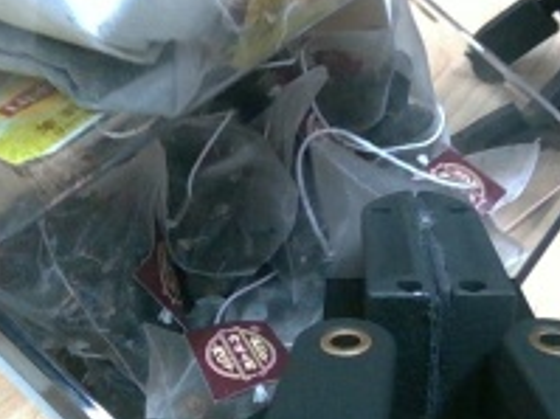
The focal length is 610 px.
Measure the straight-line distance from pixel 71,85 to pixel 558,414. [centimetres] 7.7 cm.
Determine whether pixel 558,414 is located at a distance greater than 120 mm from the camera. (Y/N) N.
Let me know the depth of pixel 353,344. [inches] 3.0 in.
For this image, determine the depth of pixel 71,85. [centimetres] 9.2 cm.
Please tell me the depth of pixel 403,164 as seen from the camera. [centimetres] 15.8 cm.
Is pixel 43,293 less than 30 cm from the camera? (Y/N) Y.
